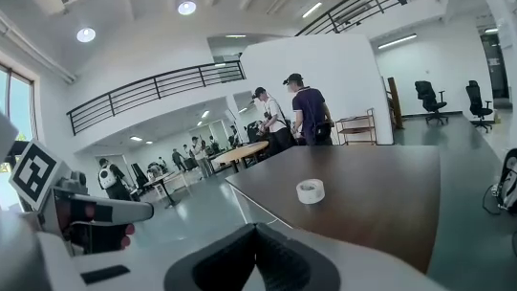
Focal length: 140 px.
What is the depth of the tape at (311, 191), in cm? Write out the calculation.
True size ≈ 10.8 cm
Edges: (297, 191), (324, 191)
Apparent size = 324 - 297 = 27 px
Distance from the camera = focal length × true size / apparent size = 140 × 10.8 / 27 = 56.0 cm
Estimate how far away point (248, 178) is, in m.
1.028
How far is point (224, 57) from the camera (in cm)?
616.5
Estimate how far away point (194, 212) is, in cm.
270.3
